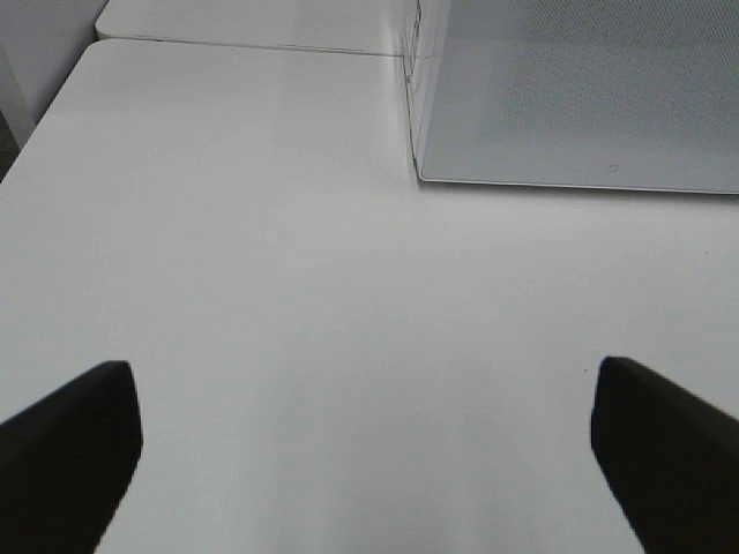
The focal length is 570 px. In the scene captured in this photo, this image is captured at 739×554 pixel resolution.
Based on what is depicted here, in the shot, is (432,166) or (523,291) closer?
(523,291)

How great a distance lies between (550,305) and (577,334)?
29mm

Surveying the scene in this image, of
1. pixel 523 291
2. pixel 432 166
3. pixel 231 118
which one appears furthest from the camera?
pixel 231 118

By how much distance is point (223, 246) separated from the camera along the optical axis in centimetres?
45.1

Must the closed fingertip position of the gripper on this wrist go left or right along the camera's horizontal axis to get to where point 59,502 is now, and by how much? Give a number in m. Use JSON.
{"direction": "left", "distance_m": 0.049}

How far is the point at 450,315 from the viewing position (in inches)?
16.29

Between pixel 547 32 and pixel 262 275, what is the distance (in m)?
0.27

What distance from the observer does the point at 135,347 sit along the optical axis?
38.3 centimetres

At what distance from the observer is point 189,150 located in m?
0.53

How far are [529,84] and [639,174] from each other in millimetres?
137

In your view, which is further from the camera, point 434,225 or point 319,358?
point 434,225

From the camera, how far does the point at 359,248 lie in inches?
17.91

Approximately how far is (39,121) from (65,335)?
0.29m

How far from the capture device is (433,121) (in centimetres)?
45.6

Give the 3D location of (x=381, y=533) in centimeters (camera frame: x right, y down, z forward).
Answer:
(0.8, 15.2, 30.9)

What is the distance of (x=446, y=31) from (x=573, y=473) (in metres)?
0.30

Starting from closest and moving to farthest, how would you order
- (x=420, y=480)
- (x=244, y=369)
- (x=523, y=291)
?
(x=420, y=480) → (x=244, y=369) → (x=523, y=291)

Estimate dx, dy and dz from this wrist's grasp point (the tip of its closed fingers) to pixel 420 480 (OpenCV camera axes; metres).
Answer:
(0.031, 0.100, 0.210)

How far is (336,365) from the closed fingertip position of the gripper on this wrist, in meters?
0.26

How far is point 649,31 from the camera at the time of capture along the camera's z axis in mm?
396

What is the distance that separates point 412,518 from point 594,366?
6.46 inches

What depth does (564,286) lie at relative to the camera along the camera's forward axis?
1.421ft

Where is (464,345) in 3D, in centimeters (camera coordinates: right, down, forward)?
(6.8, 6.5, 39.6)

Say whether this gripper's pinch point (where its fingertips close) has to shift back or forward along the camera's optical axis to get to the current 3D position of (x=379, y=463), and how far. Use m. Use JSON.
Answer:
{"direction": "forward", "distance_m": 0.216}

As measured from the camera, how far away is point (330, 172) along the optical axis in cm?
51.7

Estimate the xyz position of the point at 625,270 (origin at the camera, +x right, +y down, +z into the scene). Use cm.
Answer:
(20.1, 1.5, 44.6)

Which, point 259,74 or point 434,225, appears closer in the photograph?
point 434,225
